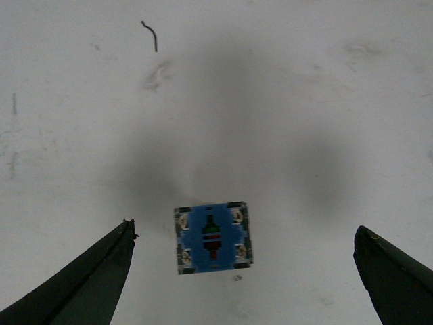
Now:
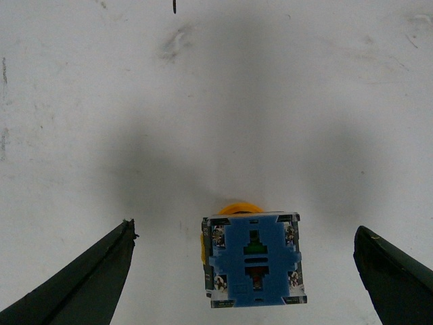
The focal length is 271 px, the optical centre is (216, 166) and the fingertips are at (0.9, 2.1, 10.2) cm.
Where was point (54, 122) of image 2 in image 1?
[56, 144]
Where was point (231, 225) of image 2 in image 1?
[192, 212]
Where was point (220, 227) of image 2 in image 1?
[184, 213]
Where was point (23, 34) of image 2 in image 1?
[30, 73]
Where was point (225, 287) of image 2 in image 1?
[190, 259]
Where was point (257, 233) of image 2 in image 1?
[212, 216]
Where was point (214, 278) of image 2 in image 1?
[182, 253]
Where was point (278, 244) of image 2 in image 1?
[228, 224]
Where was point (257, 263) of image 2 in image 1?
[212, 239]
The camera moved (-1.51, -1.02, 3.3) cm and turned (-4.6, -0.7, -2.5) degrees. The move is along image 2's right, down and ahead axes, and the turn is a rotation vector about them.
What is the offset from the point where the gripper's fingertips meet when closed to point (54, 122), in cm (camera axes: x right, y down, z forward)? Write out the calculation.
Match in image 1: (56, 144)
Lens distortion: small
Without the rotation = (56, 144) rotated by (4.6, 0.7, 2.5) degrees = (60, 115)
Shift in y = 115 - 122 = -7 px, too small to triangulate
Depth ≈ 18.2 cm
Right of the camera = (x - centre x) × depth / focal length = (54 - 216) × 18.2 / 271 = -10.9 cm
Down from the camera = (y - centre y) × depth / focal length = (122 - 166) × 18.2 / 271 = -3.0 cm
Offset = (right, down, depth) - fingertips = (-10.9, -3.0, 18.2) - (0.9, 2.1, 10.2) = (-11.8, -5.1, 8.0) cm
Between the fingers? no
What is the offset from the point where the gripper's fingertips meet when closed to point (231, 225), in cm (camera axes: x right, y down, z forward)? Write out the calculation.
Match in image 1: (192, 212)
Lens distortion: small
Without the rotation = (192, 212) rotated by (4.6, 0.7, 2.5) degrees = (194, 189)
Shift in x = 194 - 231 = -37 px
Pixels from centre = 194 - 216 = -22 px
Depth = (focal length × move right - pixels from centre × move ahead) / shift = (271 × (-1.51) - (-22) × 3.3) / (-37) = (-409.21 - (-72.6)) / (-37) = -336.61 / (-37) = 9.1 cm
Right of the camera = (x - centre x) × depth / focal length = (231 - 216) × 9.1 / 271 = 0.5 cm
Down from the camera = (y - centre y) × depth / focal length = (225 - 166) × 9.1 / 271 = 2.0 cm
Offset = (right, down, depth) - fingertips = (0.5, 2.0, 9.1) - (0.9, 2.1, 10.2) = (-0.4, -0.1, -1.1) cm
Between the fingers? yes
